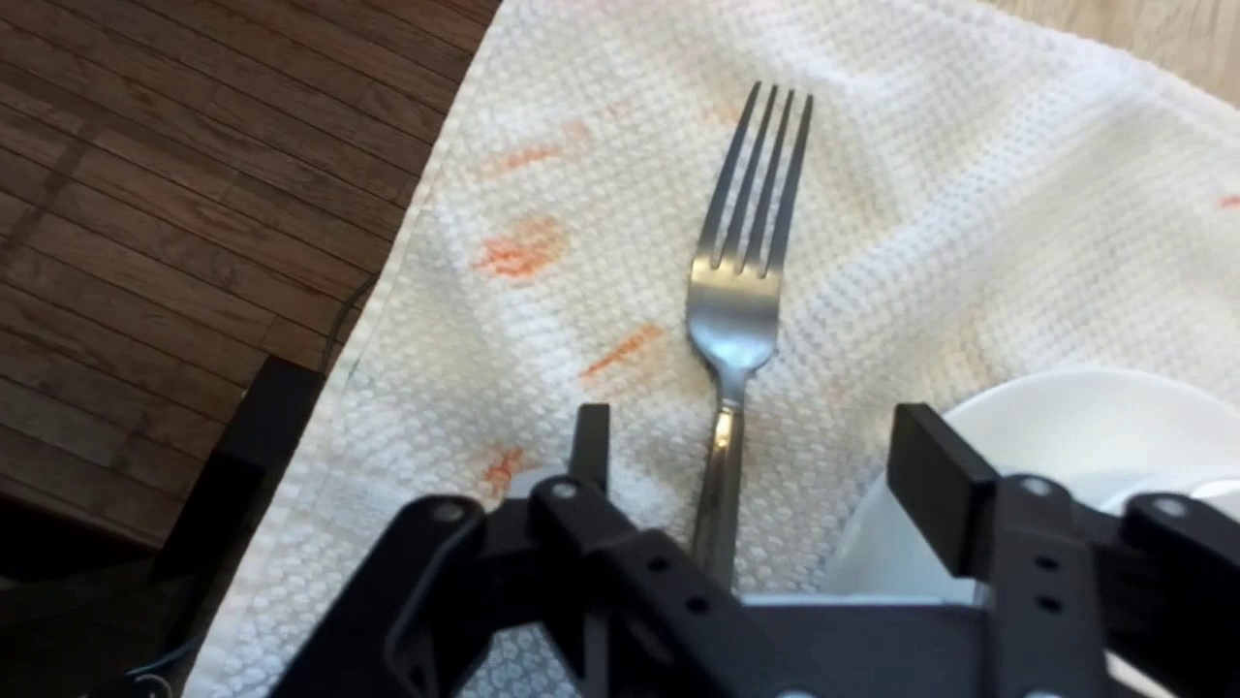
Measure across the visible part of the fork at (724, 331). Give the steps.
Physical size ≈ 2.5 cm
Edge pixels: (688, 326), (775, 340)
Apparent size = √((775 − 688)² + (340 − 326)²) = 88 px
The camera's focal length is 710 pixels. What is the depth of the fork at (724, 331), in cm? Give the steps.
Depth = focal length × physical size ÷ apparent size = 710 × 2.5 ÷ 88 = 20.2 cm
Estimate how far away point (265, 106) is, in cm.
113.3
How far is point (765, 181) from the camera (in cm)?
20.7
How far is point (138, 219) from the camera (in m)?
1.072
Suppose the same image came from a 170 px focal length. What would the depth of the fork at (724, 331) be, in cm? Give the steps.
Depth = focal length × physical size ÷ apparent size = 170 × 2.5 ÷ 88 = 4.8 cm
